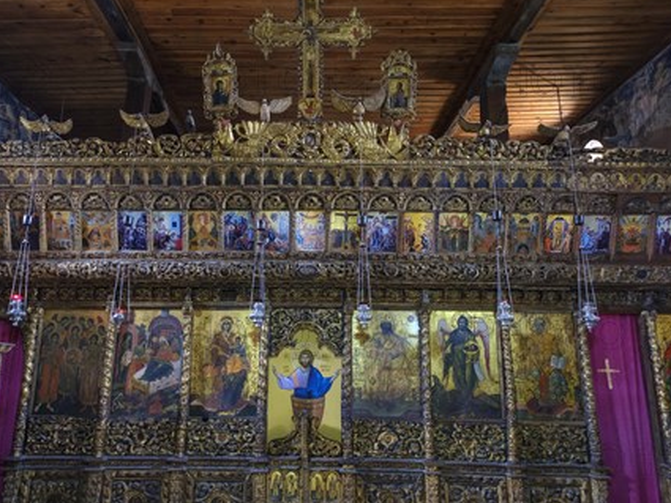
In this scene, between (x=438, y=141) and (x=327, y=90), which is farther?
(x=327, y=90)

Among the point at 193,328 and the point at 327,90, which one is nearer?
the point at 193,328

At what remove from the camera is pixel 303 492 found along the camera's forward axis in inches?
210

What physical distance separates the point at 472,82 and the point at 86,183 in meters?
5.07

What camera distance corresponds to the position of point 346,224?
570cm

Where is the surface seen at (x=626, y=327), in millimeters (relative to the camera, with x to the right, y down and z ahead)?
(3135, 820, 6002)

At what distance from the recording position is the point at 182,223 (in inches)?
221

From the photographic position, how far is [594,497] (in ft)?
17.8

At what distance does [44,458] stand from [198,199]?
305 cm

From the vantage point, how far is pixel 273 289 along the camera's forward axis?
5823mm

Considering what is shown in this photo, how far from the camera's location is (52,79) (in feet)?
23.4

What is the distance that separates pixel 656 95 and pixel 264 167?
16.3ft

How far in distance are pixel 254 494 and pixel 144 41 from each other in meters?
5.30

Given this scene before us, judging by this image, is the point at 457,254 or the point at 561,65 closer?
the point at 457,254

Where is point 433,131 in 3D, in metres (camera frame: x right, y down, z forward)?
(1.61, -1.99, 9.01)

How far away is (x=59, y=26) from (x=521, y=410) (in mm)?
6705

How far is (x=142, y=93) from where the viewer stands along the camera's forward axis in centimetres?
649

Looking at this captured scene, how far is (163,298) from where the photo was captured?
18.9ft

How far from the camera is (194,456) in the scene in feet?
17.6

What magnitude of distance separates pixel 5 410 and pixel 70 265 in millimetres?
1654

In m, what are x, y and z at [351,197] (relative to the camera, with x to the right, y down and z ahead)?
(0.16, -0.56, 5.65)
